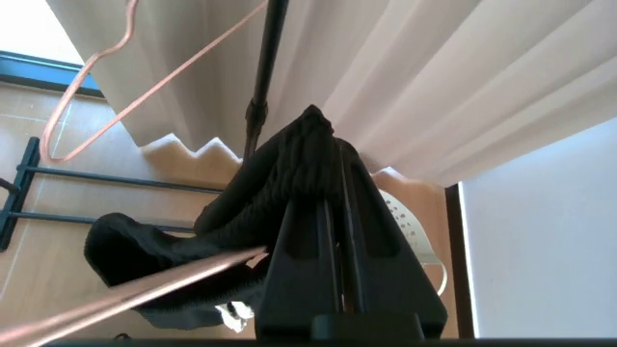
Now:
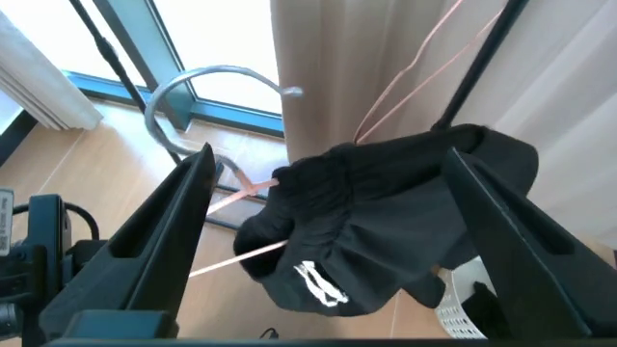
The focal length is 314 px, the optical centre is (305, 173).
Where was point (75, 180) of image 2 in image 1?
out of view
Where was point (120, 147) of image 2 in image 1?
out of view
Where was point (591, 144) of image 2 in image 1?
[422, 100]
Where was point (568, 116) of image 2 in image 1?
[401, 74]
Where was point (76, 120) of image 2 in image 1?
out of view
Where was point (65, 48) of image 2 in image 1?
out of view
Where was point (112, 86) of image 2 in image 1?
out of view
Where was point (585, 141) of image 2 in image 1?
[417, 97]
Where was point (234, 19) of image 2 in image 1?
out of view
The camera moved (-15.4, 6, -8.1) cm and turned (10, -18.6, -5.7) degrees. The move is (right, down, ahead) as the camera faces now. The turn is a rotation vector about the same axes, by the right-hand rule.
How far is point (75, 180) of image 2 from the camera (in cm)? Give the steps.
Same point in image 1: out of view, so can't triangulate
Estimated depth ≈ 148.1 cm
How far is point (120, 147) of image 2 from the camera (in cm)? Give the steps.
Same point in image 1: out of view, so can't triangulate
Estimated depth ≈ 157.3 cm
